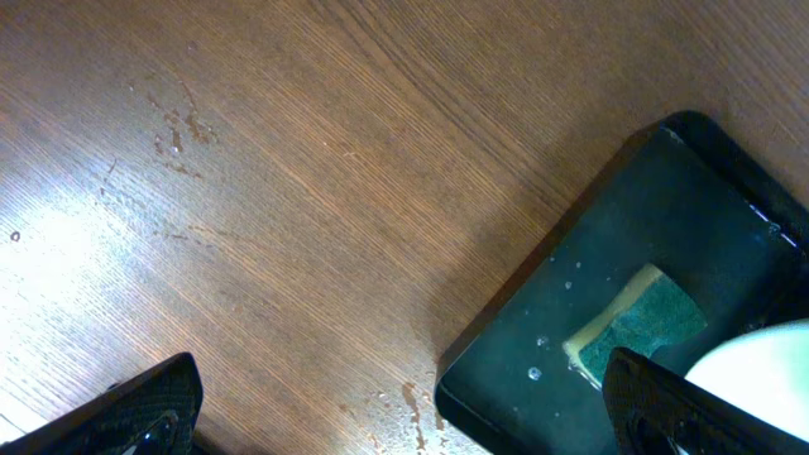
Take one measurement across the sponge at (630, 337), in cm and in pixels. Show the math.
Physical size ≈ 9.3 cm
Edges: (588, 379), (681, 289)
Apparent size = √((681 - 588)² + (379 - 289)²) = 129 px
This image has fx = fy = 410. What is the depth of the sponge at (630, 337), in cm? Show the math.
Depth = focal length · physical size / apparent size = 410 · 9.3 / 129 = 29.6 cm
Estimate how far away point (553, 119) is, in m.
0.305
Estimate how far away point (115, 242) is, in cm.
30.8
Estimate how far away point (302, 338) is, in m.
0.321
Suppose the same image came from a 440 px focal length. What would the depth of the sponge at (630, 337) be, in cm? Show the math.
Depth = focal length · physical size / apparent size = 440 · 9.3 / 129 = 31.7 cm
